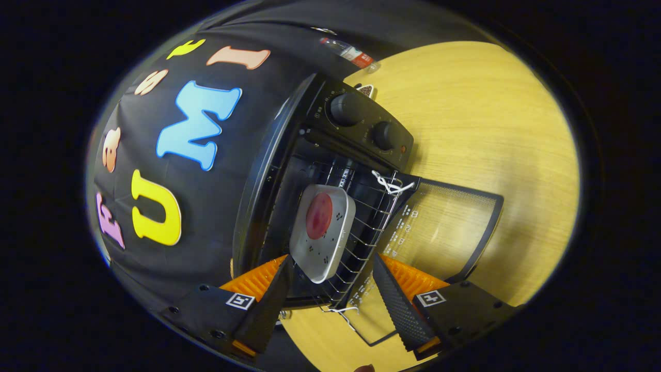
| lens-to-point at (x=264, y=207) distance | 137 mm |
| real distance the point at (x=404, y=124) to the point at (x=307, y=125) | 202 mm |
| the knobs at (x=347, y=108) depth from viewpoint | 136 mm |
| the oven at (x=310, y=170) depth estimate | 375 mm |
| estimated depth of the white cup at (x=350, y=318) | not in view |
